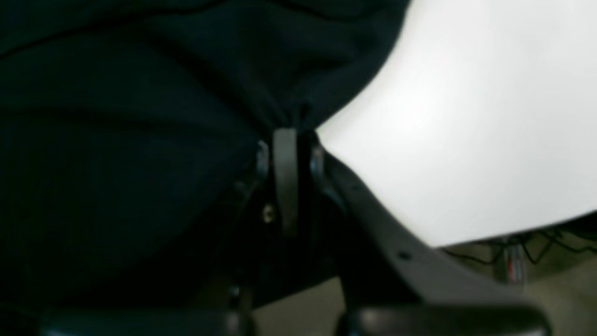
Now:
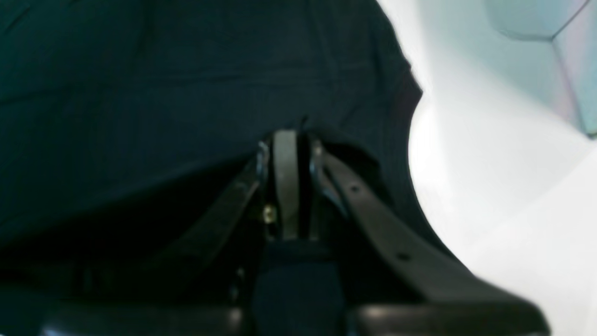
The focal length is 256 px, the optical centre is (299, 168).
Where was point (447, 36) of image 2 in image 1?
out of view
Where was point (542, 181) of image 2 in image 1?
out of view
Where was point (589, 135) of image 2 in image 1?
out of view
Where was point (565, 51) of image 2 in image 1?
out of view
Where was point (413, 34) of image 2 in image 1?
out of view
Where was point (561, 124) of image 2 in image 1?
out of view
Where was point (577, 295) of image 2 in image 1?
out of view
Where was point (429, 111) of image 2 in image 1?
out of view
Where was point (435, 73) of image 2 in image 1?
out of view
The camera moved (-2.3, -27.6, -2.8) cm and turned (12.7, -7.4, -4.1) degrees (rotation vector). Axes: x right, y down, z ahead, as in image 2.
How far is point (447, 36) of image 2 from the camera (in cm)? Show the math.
Match in image 1: out of view, so can't triangulate
Depth ≈ 24.9 cm
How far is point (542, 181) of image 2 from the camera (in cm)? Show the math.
Match in image 1: out of view, so can't triangulate
Depth ≈ 21.2 cm
